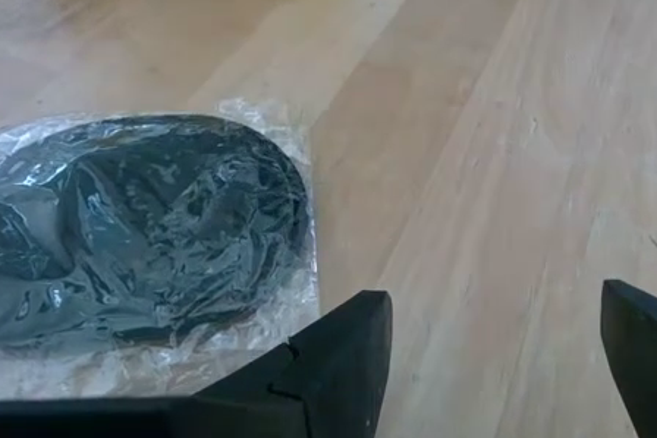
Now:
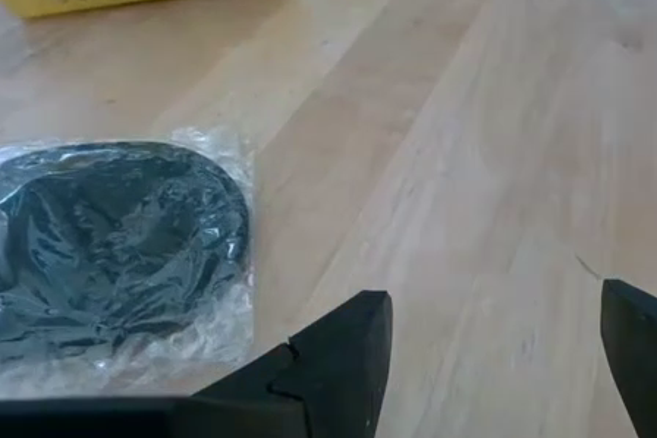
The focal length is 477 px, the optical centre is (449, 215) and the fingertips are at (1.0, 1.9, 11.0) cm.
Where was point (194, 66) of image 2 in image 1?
[234, 31]
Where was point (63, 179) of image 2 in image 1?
[112, 156]
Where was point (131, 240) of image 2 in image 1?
[188, 223]
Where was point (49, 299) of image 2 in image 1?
[108, 286]
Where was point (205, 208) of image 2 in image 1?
[262, 187]
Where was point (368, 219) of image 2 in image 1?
[432, 197]
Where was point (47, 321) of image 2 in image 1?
[108, 310]
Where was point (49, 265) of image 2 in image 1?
[105, 250]
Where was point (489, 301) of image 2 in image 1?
[562, 286]
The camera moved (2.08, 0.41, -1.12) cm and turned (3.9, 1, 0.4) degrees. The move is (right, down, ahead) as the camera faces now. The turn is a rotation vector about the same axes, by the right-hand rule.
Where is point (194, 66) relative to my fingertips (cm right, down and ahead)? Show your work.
In image 1: (234, 31)
Lens distortion: small
With the camera's turn undone = (234, 31) rotated by (-3.9, -1, -0.4) degrees = (228, 68)
Disparity in x = 228 − 194 = 34 px
Pixels from centre = 228 − 449 = -221 px
Depth = (focal length × move right − pixels from centre × move ahead) / disparity = (477 × 2.08 − (-221) × (-1.12)) / 34 = (992.16 − 247.52) / 34 = 744.64 / 34 = 21.9 cm
Right of the camera ≈ -11.9 cm
Down from the camera ≈ -6.9 cm
Offset = (right, down, depth) − fingertips = (-11.9, -6.9, 21.9) − (1.0, 1.9, 11.0) = (-12.9, -8.8, 10.9) cm
Between the fingers? no
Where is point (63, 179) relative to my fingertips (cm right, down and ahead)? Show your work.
In image 1: (112, 156)
Lens distortion: small
With the camera's turn undone = (112, 156) rotated by (-3.9, -1, -0.4) degrees = (101, 191)
Disparity in x = 101 − 63 = 38 px
Pixels from centre = 101 − 449 = -348 px
Depth = (focal length × move right − pixels from centre × move ahead) / disparity = (477 × 2.08 − (-348) × (-1.12)) / 38 = (992.16 − 389.76) / 38 = 602.4 / 38 = 15.9 cm
Right of the camera ≈ -13.1 cm
Down from the camera ≈ -1.2 cm
Offset = (right, down, depth) − fingertips = (-13.1, -1.2, 15.9) − (1.0, 1.9, 11.0) = (-14.1, -3.1, 4.9) cm
Between the fingers? no
